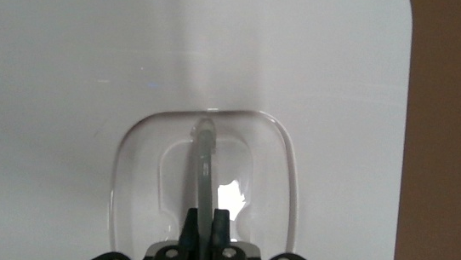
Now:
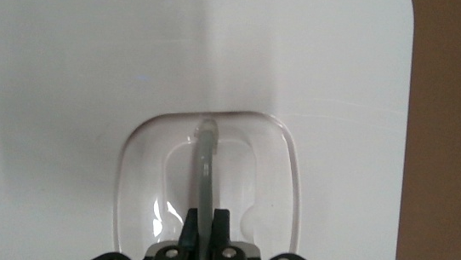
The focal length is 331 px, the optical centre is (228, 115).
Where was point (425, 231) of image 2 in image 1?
out of view
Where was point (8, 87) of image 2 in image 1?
out of view
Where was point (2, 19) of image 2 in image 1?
out of view
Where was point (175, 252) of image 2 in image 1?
on the gripper
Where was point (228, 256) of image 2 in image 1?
on the gripper
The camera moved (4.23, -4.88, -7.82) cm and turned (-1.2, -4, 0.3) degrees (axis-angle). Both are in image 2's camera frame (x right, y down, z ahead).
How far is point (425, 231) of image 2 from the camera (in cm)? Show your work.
Match in image 1: out of view, so can't triangulate
Depth: about 45.4 cm
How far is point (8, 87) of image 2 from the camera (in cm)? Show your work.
Match in image 1: out of view, so can't triangulate
Depth: about 14.7 cm
